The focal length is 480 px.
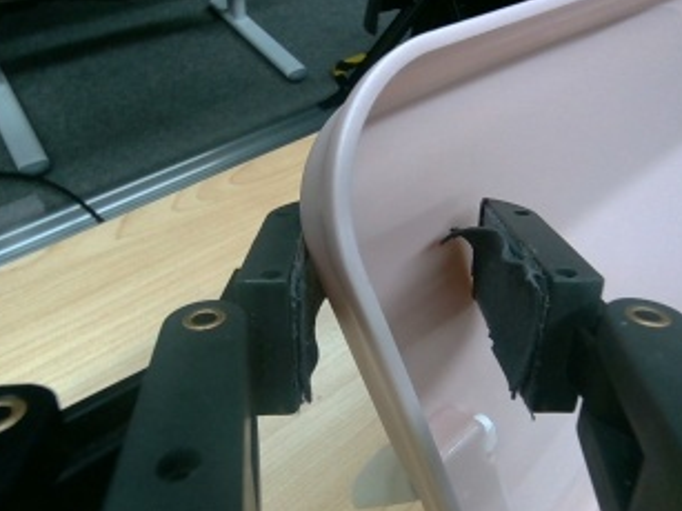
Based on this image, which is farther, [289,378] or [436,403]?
[436,403]

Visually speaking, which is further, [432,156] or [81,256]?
[81,256]

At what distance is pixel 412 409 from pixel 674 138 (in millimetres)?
148

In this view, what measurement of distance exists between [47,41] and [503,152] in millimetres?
1813

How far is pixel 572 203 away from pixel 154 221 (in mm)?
288

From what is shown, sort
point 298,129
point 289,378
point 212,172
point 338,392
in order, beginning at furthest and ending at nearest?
point 298,129 → point 212,172 → point 338,392 → point 289,378

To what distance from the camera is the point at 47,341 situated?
0.286 meters

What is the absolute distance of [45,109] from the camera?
4.443ft

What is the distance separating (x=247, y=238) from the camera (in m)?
0.342

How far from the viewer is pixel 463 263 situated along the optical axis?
0.117m

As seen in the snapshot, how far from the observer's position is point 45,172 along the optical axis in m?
1.223

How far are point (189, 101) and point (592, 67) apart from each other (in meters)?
1.443

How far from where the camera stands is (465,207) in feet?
0.387

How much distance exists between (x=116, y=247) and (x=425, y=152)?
0.276 m

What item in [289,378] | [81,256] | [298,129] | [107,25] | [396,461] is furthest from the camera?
[107,25]

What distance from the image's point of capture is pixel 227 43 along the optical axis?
1.619 metres

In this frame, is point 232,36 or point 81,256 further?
point 232,36

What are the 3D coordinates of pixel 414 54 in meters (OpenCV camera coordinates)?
(0.014, -0.039, 0.092)

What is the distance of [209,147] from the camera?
1328mm

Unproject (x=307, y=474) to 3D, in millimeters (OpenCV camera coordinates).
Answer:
(-17, 114, 253)

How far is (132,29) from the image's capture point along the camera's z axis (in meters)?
1.612

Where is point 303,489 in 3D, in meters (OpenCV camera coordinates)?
(-0.019, 0.120, 0.248)

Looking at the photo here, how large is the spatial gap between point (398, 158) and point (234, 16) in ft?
5.687
